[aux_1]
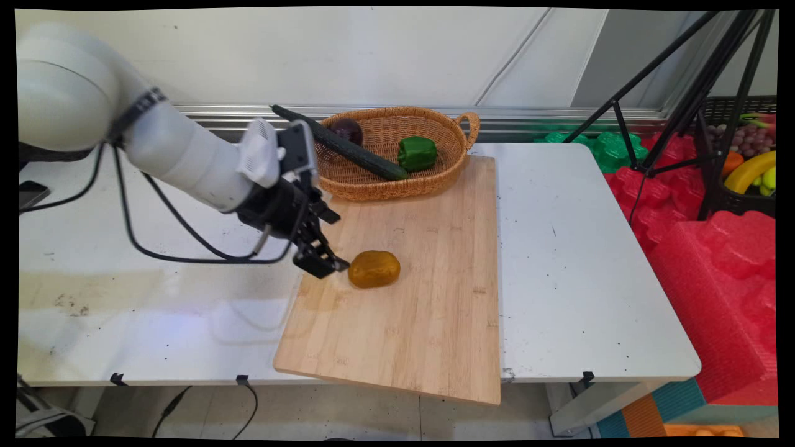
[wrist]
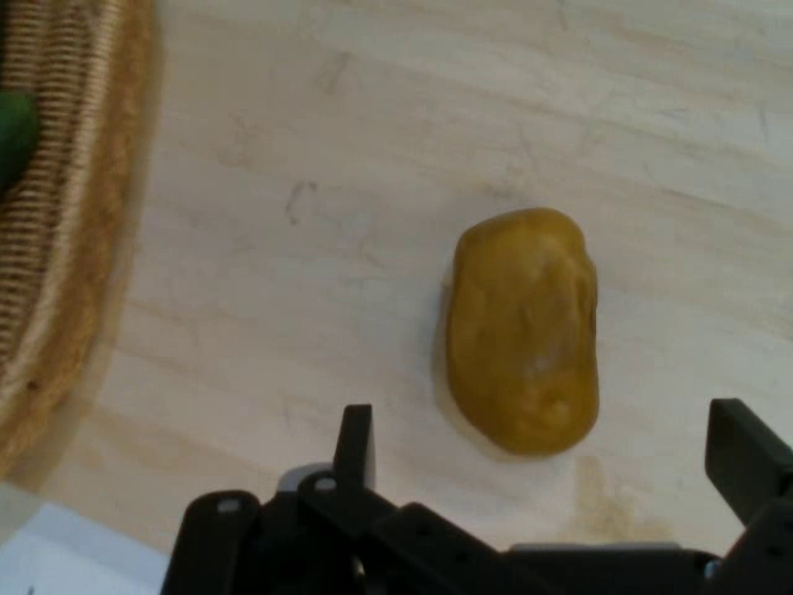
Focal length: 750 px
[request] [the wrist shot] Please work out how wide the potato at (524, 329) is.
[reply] The physical width of the potato at (524, 329) comes out to 0.055 meters.
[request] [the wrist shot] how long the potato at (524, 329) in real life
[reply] The length of the potato at (524, 329) is about 0.093 meters.
